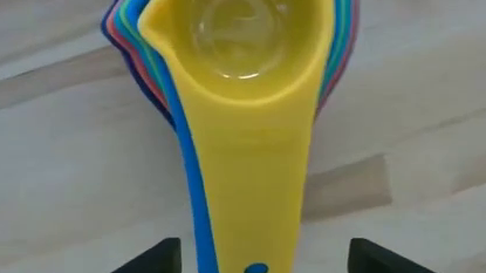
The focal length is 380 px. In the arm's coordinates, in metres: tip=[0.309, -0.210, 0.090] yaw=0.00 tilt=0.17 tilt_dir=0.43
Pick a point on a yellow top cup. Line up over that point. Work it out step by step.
Yellow top cup: pixel (239, 29)
Where the gripper would land: (251, 220)
Offset right in the picture ~ -0.005 m
Offset up in the picture ~ 0.065 m
Picture right, in the arm's axes = (cos(yaw), sin(yaw)) = (cos(0.00), sin(0.00)) = (1.000, 0.000)
Picture up, in the arm's axes = (-sin(yaw), cos(yaw)) = (0.000, 1.000)
Move = offset right * picture right + offset up * picture up = -0.005 * (1.000, 0.000) + 0.065 * (0.000, 1.000) = (-0.005, 0.065) m
New position = tip + move = (0.309, -0.210) + (-0.005, 0.065) = (0.304, -0.145) m
Length of the move = sqrt((-0.005)**2 + 0.065**2) = 0.065 m
Lined up before moving (within 0.02 m)? 0.065 >= 0.02, so no
